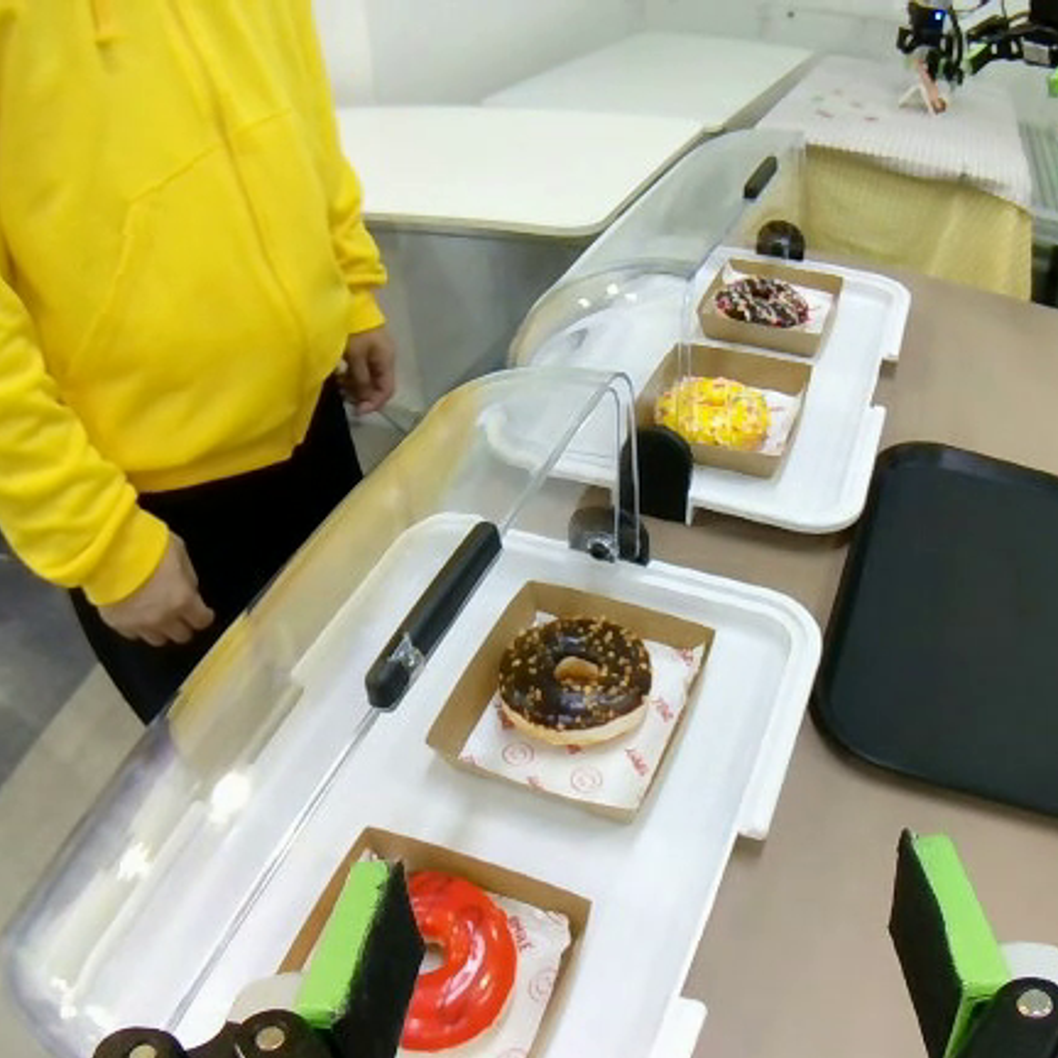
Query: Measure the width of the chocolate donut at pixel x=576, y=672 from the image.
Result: Probably around 3.5 in.
